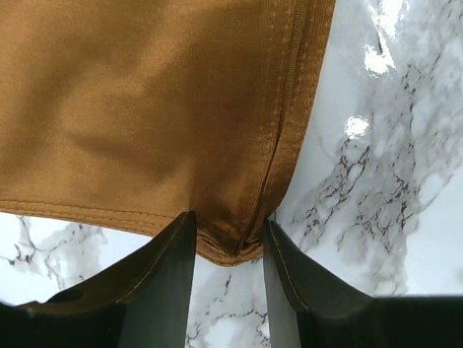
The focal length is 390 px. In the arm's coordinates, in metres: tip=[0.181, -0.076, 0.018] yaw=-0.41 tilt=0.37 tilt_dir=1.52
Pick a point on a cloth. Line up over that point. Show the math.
Cloth: pixel (123, 84)
Where the gripper would land: (228, 220)
Error right in the image ≈ -0.034 m
Error up in the image ≈ 0.054 m
Image right, in the arm's axes = (cos(yaw), sin(yaw)) = (cos(-0.41), sin(-0.41)) = (0.917, -0.399)
Image up, in the arm's axes = (-sin(yaw), cos(yaw)) = (0.399, 0.917)
Move = error right · image right + error up · image up = -0.034 · (0.917, -0.399) + 0.054 · (0.399, 0.917) = (-0.010, 0.063) m
New position = tip + move = (0.181, -0.076) + (-0.010, 0.063) = (0.171, -0.013) m
Length of the move = √((-0.010)² + 0.063²) = 0.064 m
Lined up to begin with (within 0.02 m)? 0.064 ≥ 0.02, so no
